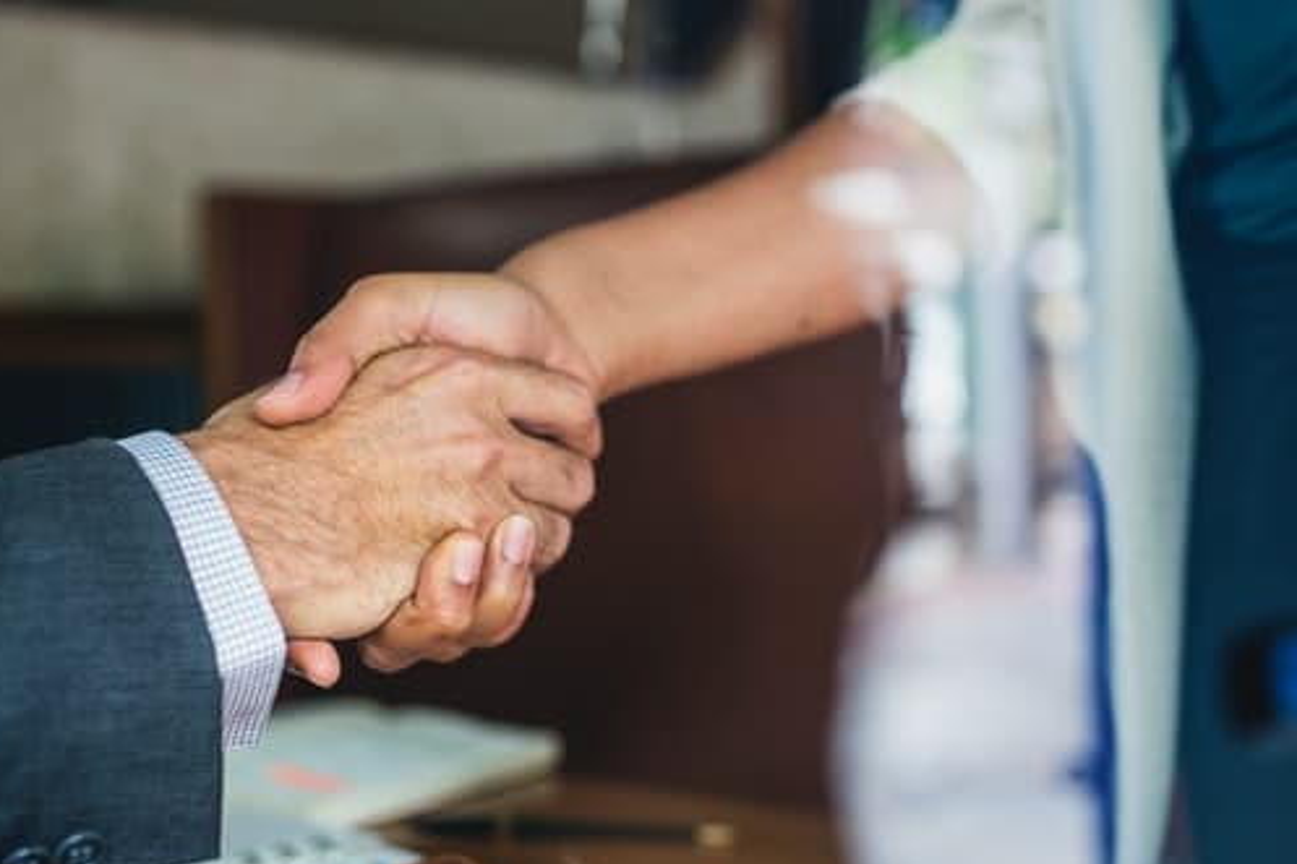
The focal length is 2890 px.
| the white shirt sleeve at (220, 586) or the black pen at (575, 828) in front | the white shirt sleeve |
